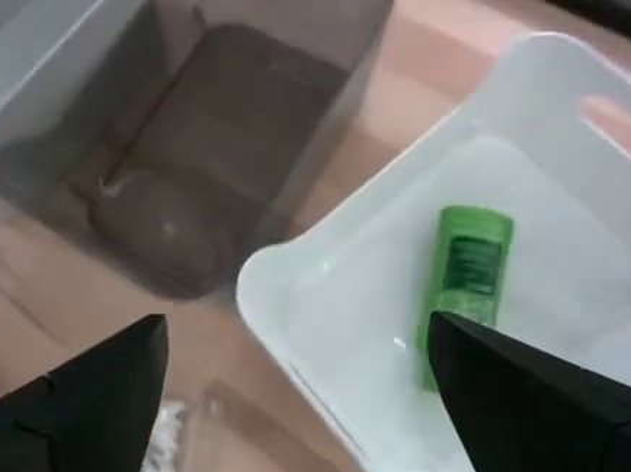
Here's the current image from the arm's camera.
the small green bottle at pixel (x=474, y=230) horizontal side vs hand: Right.
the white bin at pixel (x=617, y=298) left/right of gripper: Right.
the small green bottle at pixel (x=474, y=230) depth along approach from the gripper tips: 138 mm.
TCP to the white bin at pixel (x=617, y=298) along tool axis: 129 mm.
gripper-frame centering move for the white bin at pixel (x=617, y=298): Right: 175 mm, down: 50 mm.
